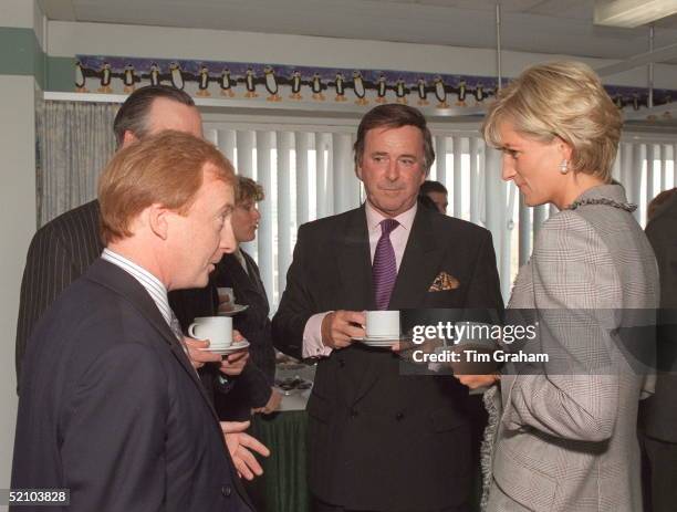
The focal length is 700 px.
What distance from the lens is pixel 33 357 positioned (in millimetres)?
1088

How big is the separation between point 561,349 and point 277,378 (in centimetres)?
240

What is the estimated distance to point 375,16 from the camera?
4.68 m

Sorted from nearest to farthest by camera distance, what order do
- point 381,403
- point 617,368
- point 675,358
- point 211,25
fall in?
point 617,368 < point 381,403 < point 675,358 < point 211,25

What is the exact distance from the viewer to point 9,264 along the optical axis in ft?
13.7

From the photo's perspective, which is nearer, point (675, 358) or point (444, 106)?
point (675, 358)

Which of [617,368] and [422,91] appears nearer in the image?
[617,368]

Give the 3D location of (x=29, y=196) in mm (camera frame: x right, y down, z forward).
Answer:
(-1807, -349, 4082)

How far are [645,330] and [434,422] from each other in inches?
28.1

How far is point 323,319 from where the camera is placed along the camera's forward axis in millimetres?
1927

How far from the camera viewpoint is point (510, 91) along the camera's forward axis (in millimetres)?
1383

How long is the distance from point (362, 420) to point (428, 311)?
0.35m

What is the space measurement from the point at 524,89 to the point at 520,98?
0.8 inches

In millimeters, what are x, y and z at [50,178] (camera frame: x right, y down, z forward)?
(-1908, -513, 4625)

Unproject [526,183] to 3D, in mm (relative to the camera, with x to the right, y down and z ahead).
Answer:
(376, -147, 1402)

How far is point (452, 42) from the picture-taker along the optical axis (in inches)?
211

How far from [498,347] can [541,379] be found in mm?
224

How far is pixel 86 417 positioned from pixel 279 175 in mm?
4375

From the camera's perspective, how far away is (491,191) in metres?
5.71

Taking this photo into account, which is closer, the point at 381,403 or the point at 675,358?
the point at 381,403

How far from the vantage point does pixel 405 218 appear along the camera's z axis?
2072 millimetres

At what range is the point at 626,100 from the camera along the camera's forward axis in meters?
5.94

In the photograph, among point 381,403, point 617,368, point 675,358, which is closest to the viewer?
point 617,368
